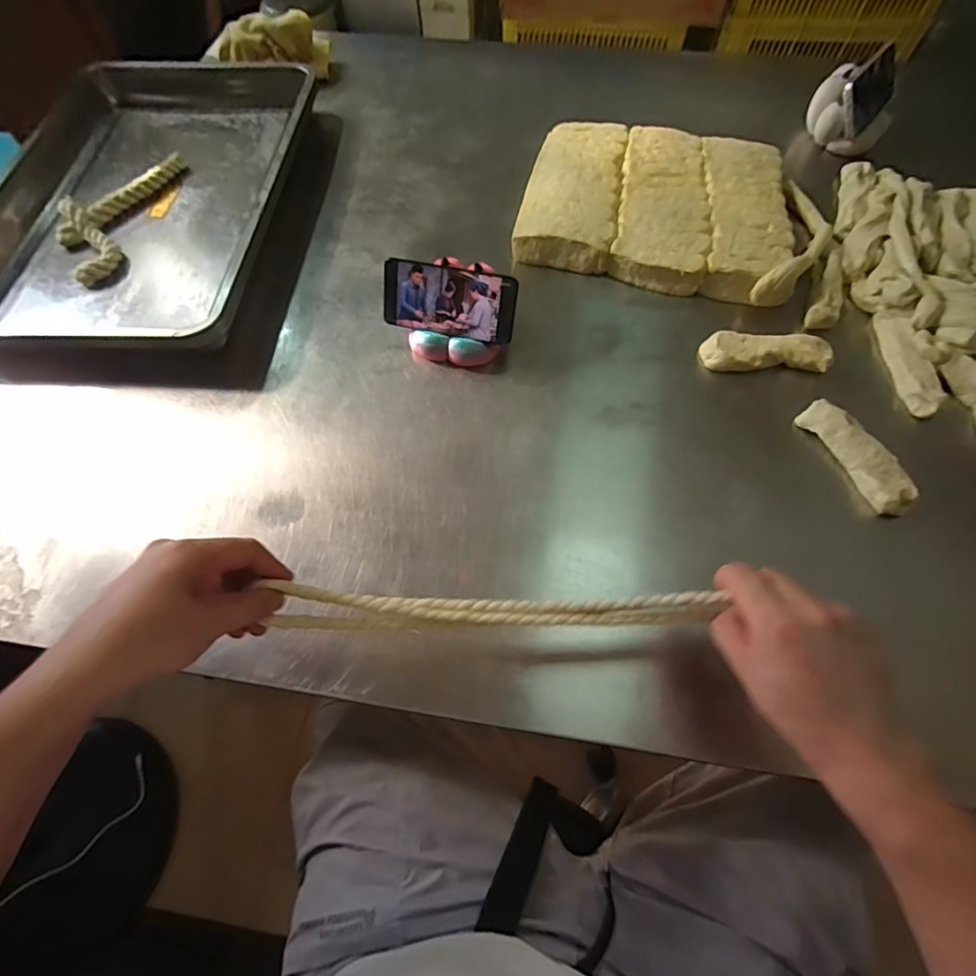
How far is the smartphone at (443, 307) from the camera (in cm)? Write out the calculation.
Edges: (383, 288), (514, 312)
Real size across the line of sight: about 15.6 cm
Size in the image = sqrt((514 - 383)^2 + (312 - 288)^2) = 133 px
Focal length: about 500 px
Distance = focal length * real size / size in the image = 500 * 15.6 / 133 = 58.6 cm
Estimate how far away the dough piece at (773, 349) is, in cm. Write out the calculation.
Edges: (696, 352), (833, 352)
Real size across the line of sight: about 16.1 cm
Size in the image = 833 - 696 = 137 px
Distance = focal length * real size / size in the image = 500 * 16.1 / 137 = 58.8 cm
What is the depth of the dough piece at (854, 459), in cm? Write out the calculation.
Edges: (811, 403), (908, 510)
Real size across the line of sight: about 15.0 cm
Size in the image = sqrt((908 - 811)^2 + (510 - 403)^2) = 144 px
Distance = focal length * real size / size in the image = 500 * 15.0 / 144 = 52.1 cm
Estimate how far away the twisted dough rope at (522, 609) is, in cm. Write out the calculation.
Edges: (285, 597), (726, 597)
Real size across the line of sight: about 34.6 cm
Size in the image = 726 - 285 = 441 px
Distance = focal length * real size / size in the image = 500 * 34.6 / 441 = 39.2 cm
